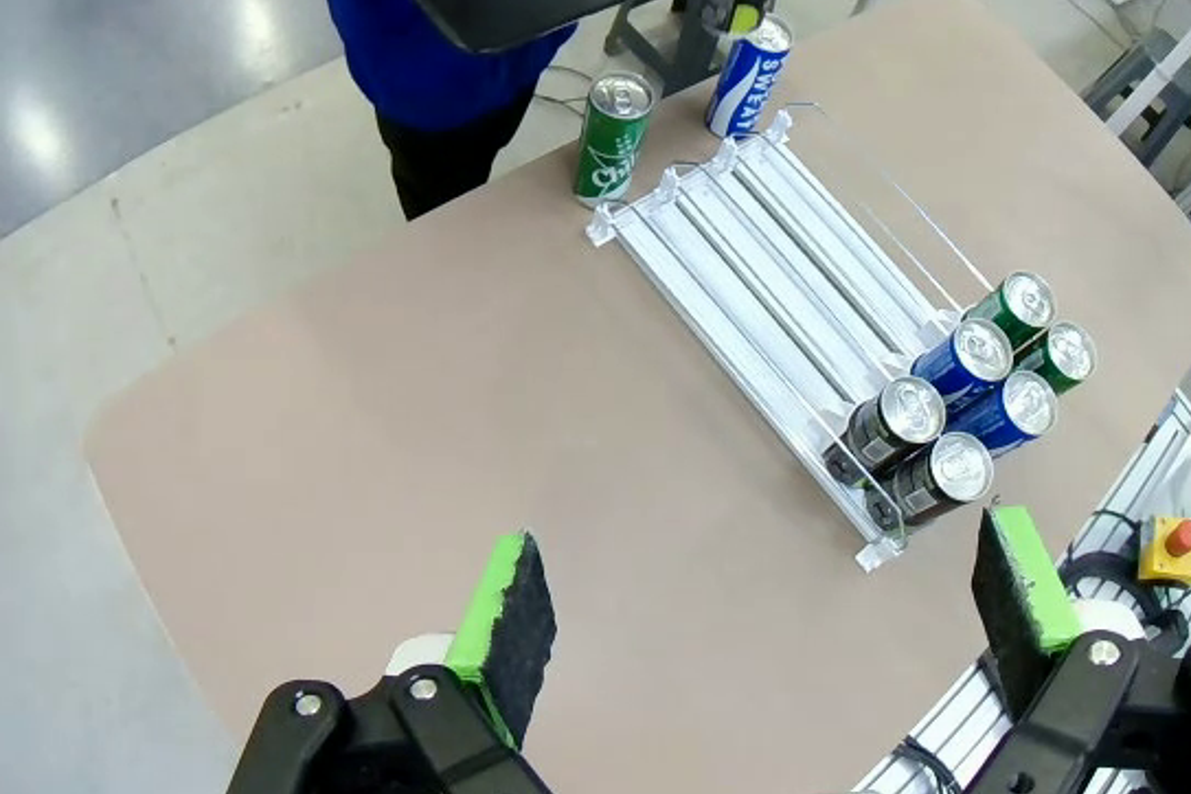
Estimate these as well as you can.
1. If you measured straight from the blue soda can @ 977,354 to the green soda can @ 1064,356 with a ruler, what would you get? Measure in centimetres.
8.6
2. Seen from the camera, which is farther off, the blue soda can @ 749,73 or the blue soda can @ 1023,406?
blue soda can @ 749,73
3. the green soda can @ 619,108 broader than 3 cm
yes
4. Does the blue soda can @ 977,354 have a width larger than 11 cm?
no
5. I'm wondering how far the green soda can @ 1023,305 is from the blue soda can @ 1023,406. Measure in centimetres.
8.8
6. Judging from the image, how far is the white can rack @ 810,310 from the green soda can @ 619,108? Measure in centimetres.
25.0
